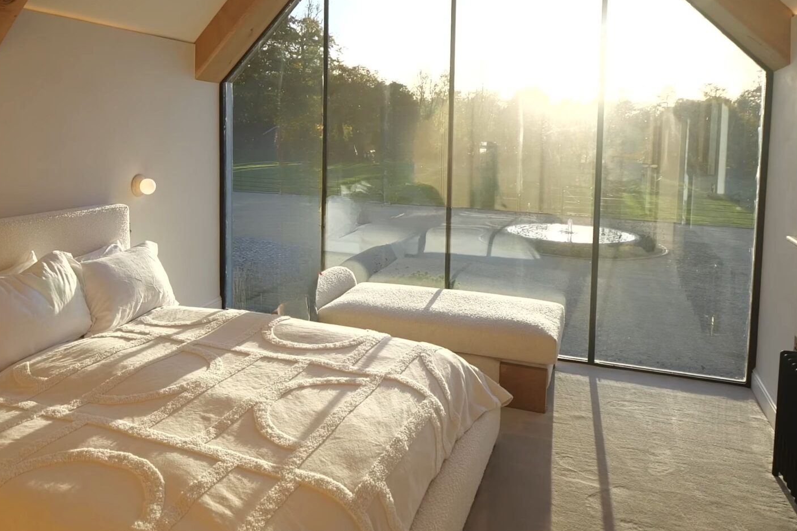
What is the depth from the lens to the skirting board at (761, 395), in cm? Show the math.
Opposite edges: (753, 372), (774, 426)
Real span across the line of sight ≈ 32.3 cm
Apparent span = √((774 - 753)² + (426 - 372)²) = 58 px
Focal length ≈ 660 px
Depth = focal length · real span / apparent span = 660 · 32.3 / 58 = 367.6 cm
